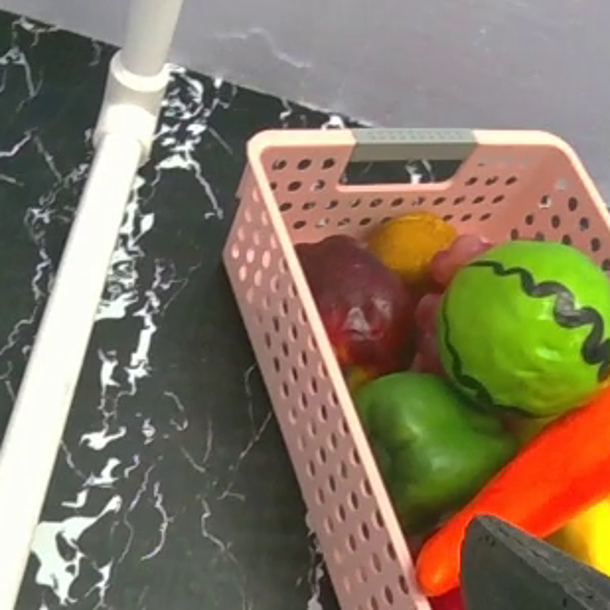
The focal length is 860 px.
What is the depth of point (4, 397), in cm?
41.9
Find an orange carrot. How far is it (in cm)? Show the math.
Position in the image: (597, 449)
Edge pixels: (516, 457), (562, 526)
Apparent span = sqrt((562 - 516)^2 + (526 - 457)^2) = 83 px
Real span ≈ 3.5 cm
Distance from the camera = focal length * real span / apparent span = 860 * 3.5 / 83 = 36.3 cm
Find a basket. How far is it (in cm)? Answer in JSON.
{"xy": [520, 192], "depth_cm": 51.7}
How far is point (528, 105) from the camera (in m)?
0.564
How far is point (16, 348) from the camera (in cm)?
43.3
